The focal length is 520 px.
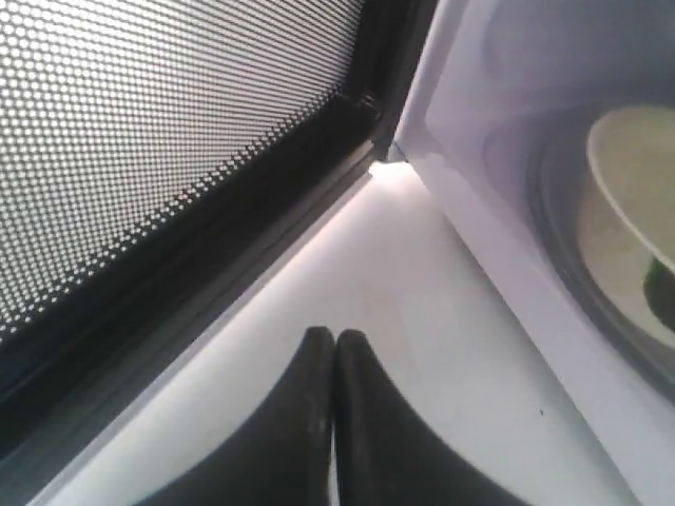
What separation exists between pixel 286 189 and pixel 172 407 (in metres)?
0.122

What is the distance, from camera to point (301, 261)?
0.262 m

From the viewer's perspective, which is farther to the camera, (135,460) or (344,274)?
(344,274)

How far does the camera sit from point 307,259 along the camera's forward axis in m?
0.264

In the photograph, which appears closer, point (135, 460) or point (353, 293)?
point (135, 460)

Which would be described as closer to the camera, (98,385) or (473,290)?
(98,385)

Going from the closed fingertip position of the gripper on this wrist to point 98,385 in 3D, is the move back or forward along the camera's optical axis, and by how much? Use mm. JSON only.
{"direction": "forward", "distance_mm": 69}

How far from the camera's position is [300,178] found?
281mm

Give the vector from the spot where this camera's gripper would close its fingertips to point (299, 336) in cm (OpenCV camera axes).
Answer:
(-1.6, 1.6, 11.2)

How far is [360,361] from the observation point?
0.325 ft

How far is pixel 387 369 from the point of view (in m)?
0.230

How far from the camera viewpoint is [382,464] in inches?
2.66

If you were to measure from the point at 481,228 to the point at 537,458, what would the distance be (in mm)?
112

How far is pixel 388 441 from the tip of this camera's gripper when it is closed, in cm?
4.7

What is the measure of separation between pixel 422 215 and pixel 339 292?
83mm

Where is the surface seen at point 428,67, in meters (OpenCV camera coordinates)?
(0.050, -0.088, 0.281)

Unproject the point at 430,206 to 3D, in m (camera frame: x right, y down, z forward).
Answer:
(0.057, -0.015, 0.315)

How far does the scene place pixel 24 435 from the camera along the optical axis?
172 millimetres

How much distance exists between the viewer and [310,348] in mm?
104

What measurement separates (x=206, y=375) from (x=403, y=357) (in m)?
0.087

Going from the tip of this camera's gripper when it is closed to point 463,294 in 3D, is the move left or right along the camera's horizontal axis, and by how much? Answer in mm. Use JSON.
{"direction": "right", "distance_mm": 67}

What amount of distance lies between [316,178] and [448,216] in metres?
0.079

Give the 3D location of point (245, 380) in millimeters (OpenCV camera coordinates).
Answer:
(-37, 61, 214)

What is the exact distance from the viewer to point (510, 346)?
25.5cm

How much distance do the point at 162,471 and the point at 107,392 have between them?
3.5 centimetres
